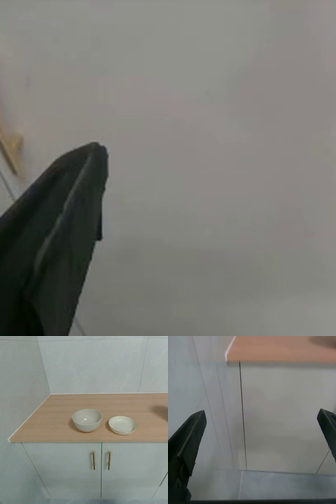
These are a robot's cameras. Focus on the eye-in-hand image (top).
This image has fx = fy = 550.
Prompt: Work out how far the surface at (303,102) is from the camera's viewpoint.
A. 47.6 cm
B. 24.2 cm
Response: A

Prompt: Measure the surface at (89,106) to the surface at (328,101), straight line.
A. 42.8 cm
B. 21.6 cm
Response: B

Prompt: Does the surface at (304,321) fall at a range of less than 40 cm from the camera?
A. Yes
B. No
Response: B

